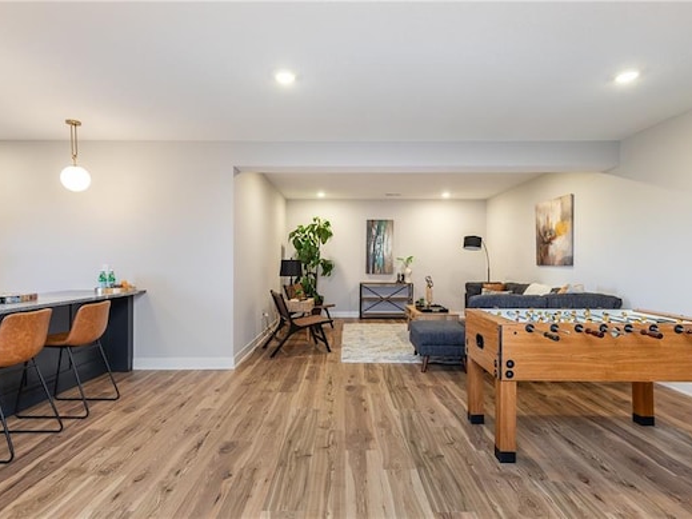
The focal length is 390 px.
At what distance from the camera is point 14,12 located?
2031mm

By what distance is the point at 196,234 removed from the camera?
4.33 metres

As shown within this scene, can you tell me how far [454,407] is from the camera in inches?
129

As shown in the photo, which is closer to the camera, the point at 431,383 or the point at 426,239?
the point at 431,383

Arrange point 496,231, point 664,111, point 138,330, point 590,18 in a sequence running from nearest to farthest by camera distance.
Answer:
point 590,18
point 664,111
point 138,330
point 496,231

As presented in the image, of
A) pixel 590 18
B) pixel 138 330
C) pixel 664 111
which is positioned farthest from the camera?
pixel 138 330

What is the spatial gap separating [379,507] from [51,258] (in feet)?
14.2

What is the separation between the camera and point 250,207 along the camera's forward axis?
514 cm

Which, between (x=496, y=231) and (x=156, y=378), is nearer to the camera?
(x=156, y=378)

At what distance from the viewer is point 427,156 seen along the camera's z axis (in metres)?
4.41

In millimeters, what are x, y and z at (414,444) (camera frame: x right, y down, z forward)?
(435, 1202, 2580)

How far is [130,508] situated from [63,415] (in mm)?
1612

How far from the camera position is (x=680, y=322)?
254cm

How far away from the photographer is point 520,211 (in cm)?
705

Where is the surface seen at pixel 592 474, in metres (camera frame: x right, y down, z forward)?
(1.38, 1.20, 2.28)

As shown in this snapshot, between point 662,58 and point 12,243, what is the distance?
606 centimetres

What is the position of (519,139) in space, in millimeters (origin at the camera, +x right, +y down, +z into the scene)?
(1862, -1296, 4359)

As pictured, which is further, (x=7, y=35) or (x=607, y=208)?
(x=607, y=208)

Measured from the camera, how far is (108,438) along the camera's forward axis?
8.53 ft

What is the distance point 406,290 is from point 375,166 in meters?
4.57

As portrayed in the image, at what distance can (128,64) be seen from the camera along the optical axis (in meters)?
2.60

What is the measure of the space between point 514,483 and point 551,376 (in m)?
0.63

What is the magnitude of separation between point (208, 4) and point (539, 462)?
10.4 feet
